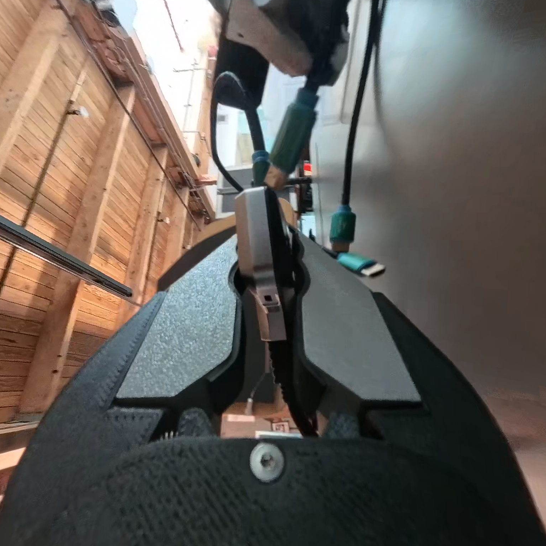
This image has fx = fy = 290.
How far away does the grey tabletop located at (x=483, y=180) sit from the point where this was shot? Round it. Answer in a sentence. The distance from the camera to the grey tabletop located at (x=483, y=180) is 11 centimetres.
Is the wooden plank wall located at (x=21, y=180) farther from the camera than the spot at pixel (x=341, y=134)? yep
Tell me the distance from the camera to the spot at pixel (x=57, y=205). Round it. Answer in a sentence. The z-distance from the camera to the spot at pixel (x=57, y=205) is 321 centimetres.
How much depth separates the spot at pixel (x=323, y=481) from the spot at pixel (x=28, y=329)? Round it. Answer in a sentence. With the spot at pixel (x=323, y=481) set to zero depth, the spot at pixel (x=28, y=329) sits at 282 centimetres.
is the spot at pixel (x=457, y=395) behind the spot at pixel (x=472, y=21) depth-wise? nope
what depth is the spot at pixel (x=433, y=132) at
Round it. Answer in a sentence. Measured from the camera, the spot at pixel (x=433, y=132) is 14 centimetres away.
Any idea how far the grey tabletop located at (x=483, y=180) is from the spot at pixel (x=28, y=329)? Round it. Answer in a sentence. A straight line from the grey tabletop located at (x=483, y=180) to the spot at pixel (x=28, y=329) would be 379 centimetres long.
